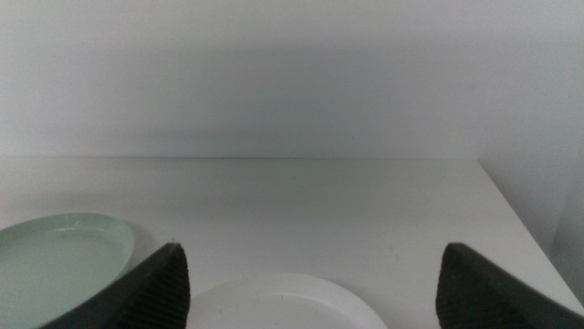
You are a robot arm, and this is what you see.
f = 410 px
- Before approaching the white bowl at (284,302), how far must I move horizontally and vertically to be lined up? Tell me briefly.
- Shift 1.2 centimeters left and 16.6 centimeters down.
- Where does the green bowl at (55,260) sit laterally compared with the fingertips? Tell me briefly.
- I'd say 25.3 centimeters left.
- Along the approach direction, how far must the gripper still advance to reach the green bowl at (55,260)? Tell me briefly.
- About 26.8 centimeters, forward only.
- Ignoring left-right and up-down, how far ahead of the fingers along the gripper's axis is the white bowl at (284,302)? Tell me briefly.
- Approx. 20.0 centimeters.
